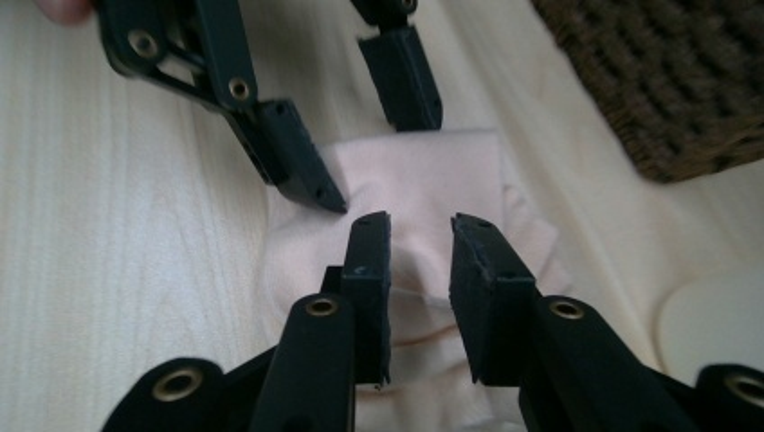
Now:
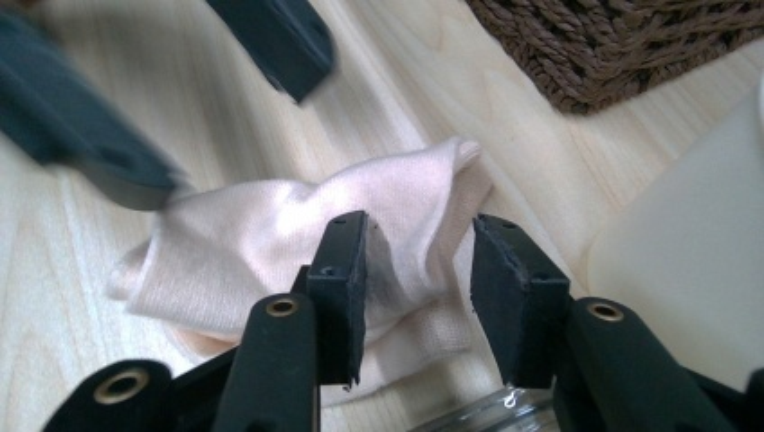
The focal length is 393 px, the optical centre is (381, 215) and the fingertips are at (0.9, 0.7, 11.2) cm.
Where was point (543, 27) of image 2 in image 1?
[646, 103]
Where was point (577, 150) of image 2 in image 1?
[654, 214]
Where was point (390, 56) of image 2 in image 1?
[494, 92]
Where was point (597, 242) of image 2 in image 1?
[668, 300]
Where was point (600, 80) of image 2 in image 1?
[692, 161]
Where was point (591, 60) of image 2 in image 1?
[689, 143]
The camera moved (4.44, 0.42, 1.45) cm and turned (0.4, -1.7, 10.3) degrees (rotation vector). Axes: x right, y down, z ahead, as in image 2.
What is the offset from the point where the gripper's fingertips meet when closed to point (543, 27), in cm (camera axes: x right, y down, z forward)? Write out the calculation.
In image 1: (646, 103)
Lens distortion: small
With the camera's turn undone = (646, 103) rotated by (-0.4, 1.7, -10.3) degrees = (638, 56)
Parallax in x = 638 - 543 = 95 px
Pixels from centre = 638 - 381 = 257 px
Depth = (focal length × move right - pixels from centre × move ahead) / parallax = (393 × 4.44 - 257 × 1.45) / 95 = (1744.92 - 372.65) / 95 = 1372.27 / 95 = 14.4 cm
Right of the camera = (x - centre x) × depth / focal length = (543 - 381) × 14.4 / 393 = 5.9 cm
Down from the camera = (y - centre y) × depth / focal length = (27 - 215) × 14.4 / 393 = -6.9 cm
Offset = (right, down, depth) - fingertips = (5.9, -6.9, 14.4) - (0.9, 0.7, 11.2) = (5.0, -7.6, 3.2) cm
Between the fingers? no
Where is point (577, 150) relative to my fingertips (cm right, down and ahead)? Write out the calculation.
In image 1: (654, 214)
Lens distortion: small
With the camera's turn undone = (654, 214) rotated by (-0.4, 1.7, -10.3) degrees = (667, 166)
Parallax in x = 667 - 577 = 90 px
Pixels from centre = 667 - 381 = 286 px
Depth = (focal length × move right - pixels from centre × move ahead) / parallax = (393 × 4.44 - 286 × 1.45) / 90 = (1744.92 - 414.7) / 90 = 1330.22 / 90 = 14.8 cm
Right of the camera = (x - centre x) × depth / focal length = (577 - 381) × 14.8 / 393 = 7.4 cm
Down from the camera = (y - centre y) × depth / focal length = (150 - 215) × 14.8 / 393 = -2.4 cm
Offset = (right, down, depth) - fingertips = (7.4, -2.4, 14.8) - (0.9, 0.7, 11.2) = (6.5, -3.1, 3.6) cm
Between the fingers? no
